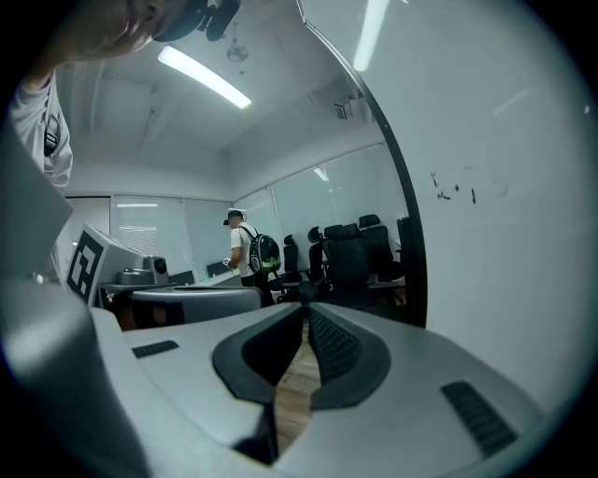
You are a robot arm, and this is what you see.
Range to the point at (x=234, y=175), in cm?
302.1cm
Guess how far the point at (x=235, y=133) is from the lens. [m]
2.404m
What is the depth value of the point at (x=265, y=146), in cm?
258.3cm
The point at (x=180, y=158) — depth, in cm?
204.6cm
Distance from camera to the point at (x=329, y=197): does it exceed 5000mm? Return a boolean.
False
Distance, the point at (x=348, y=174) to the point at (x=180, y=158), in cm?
316.9cm
